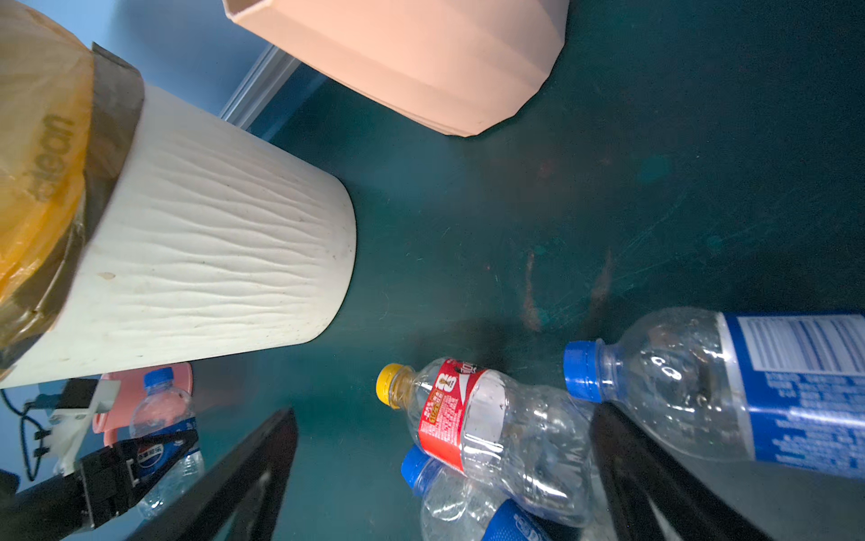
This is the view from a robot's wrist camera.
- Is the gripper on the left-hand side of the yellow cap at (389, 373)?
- No.
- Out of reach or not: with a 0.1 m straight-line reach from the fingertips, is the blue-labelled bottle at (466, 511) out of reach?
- Yes.
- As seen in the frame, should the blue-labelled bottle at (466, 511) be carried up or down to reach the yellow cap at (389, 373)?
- Up.
